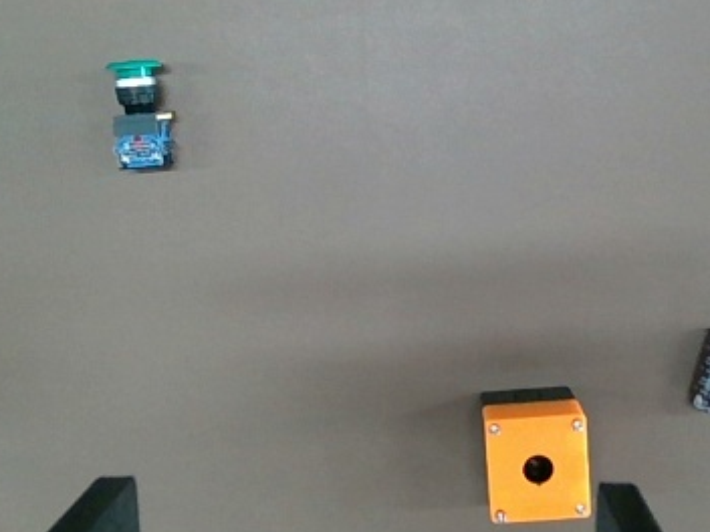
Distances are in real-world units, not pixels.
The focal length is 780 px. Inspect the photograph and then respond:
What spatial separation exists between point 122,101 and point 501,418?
0.357 meters

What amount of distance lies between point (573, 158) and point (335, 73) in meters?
0.192

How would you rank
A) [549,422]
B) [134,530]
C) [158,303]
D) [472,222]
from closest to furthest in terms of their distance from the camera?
[134,530] < [549,422] < [472,222] < [158,303]

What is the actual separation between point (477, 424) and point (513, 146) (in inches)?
8.74

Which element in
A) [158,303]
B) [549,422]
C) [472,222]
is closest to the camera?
[549,422]

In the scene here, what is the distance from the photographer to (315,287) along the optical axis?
2.025ft

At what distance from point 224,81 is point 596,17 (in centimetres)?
28.4

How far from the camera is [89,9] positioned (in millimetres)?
597

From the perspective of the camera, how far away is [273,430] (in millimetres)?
642

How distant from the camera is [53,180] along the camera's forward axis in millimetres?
625

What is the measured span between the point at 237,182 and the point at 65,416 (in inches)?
9.37

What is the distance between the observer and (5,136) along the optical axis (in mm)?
622

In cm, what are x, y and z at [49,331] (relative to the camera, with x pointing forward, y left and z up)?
(64.7, 24.1, -5.1)

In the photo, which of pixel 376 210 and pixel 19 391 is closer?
pixel 376 210

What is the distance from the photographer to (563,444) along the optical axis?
554 millimetres

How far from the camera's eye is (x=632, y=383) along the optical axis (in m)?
0.604

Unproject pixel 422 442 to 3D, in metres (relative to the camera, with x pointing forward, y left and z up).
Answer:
(0.631, -0.055, -0.140)

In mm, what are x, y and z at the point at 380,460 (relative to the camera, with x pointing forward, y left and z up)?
(637, -22, -156)

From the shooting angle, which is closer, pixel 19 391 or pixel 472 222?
pixel 472 222

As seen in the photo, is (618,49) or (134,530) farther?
(618,49)

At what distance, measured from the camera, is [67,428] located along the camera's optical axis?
0.660 metres

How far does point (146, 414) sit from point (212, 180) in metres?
0.197

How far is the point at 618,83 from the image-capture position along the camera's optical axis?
56.5 centimetres
